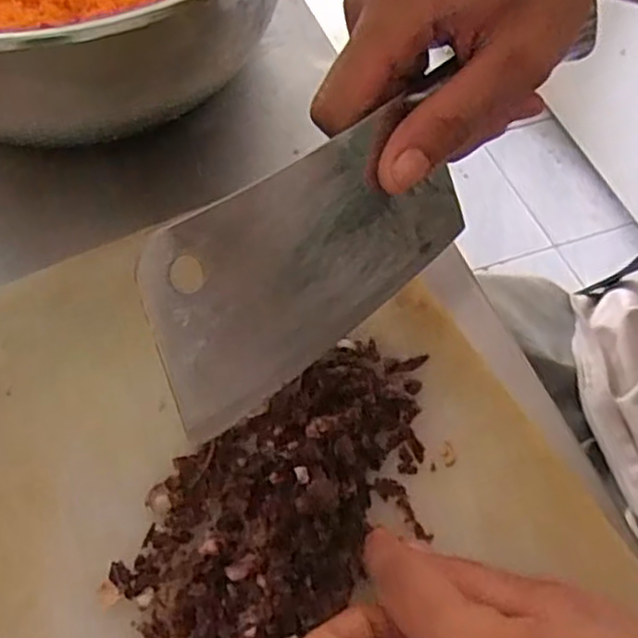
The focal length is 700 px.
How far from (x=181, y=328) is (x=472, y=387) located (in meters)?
0.16

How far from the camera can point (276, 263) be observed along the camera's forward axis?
0.24 meters

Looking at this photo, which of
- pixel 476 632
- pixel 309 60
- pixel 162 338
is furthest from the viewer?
pixel 309 60

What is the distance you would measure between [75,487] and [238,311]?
11.5cm

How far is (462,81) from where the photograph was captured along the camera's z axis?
0.832ft

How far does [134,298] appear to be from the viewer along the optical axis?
0.32 m

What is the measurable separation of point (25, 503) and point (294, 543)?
11.0 cm

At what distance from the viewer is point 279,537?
10.58 inches

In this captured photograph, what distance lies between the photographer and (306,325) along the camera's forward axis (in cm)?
24.8

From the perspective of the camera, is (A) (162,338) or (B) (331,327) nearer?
(A) (162,338)

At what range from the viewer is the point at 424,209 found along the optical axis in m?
0.27

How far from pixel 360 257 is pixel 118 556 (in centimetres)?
14.9

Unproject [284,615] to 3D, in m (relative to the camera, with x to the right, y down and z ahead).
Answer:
(-0.014, 0.106, 0.263)

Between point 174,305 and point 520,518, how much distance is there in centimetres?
16.9

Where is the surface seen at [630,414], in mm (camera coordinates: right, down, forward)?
(167, 50, 405)

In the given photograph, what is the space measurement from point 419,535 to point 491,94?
16.9cm

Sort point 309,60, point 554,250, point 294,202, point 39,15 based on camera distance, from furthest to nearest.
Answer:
point 554,250 > point 309,60 > point 39,15 > point 294,202

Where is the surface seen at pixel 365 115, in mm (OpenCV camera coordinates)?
(17, -76, 257)

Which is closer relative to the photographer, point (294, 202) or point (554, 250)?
point (294, 202)

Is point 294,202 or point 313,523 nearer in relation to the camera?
point 294,202

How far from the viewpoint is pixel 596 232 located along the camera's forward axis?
1365 millimetres

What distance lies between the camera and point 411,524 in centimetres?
28.7

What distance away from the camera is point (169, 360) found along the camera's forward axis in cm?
21.9
